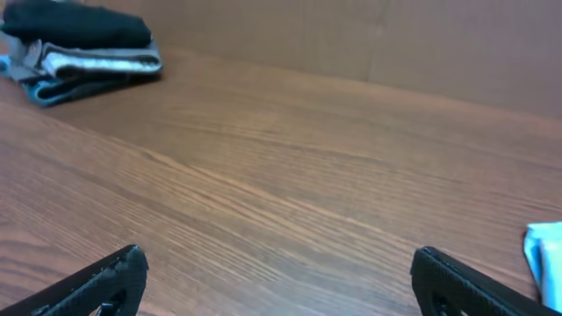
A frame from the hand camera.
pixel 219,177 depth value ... 370 millimeters.
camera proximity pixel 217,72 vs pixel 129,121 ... Pixel 129,121.
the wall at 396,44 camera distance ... 537 millimeters.
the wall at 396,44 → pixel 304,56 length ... 189 millimeters.
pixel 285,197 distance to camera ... 344 millimeters.
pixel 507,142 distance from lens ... 434 millimeters.
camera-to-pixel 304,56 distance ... 625 millimeters.
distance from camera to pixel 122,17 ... 571 millimeters.
